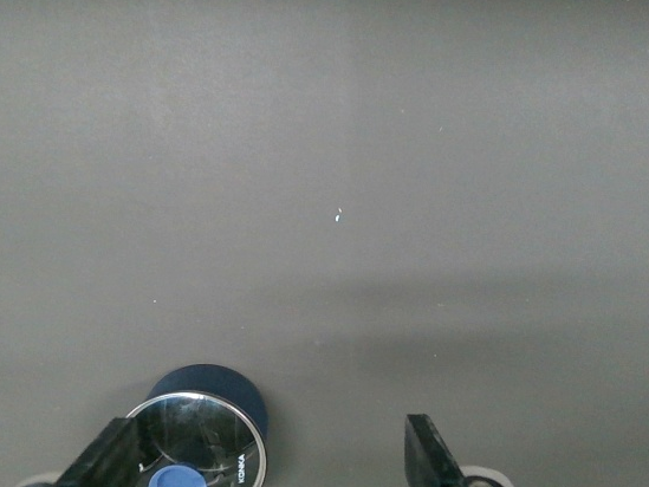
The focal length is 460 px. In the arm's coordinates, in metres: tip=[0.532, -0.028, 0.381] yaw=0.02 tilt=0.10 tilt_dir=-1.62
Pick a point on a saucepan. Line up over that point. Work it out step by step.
Saucepan: pixel (200, 450)
Where the gripper would land: (295, 264)
Error right in the picture ≈ -0.108 m
Error up in the picture ≈ -0.193 m
Picture right, in the arm's axes = (cos(yaw), sin(yaw)) = (cos(0.02), sin(0.02)) = (1.000, 0.020)
Picture up, in the arm's axes = (-sin(yaw), cos(yaw)) = (-0.020, 1.000)
Move = error right * picture right + error up * picture up = -0.108 * (1.000, 0.020) + (-0.193) * (-0.020, 1.000) = (-0.104, -0.195) m
Goal = tip + move = (0.532, -0.028) + (-0.104, -0.195) = (0.428, -0.223) m
Distance to move = sqrt((-0.104)^2 + (-0.195)^2) = 0.221 m
Lined up to begin with (within 0.02 m)? 0.221 >= 0.02, so no
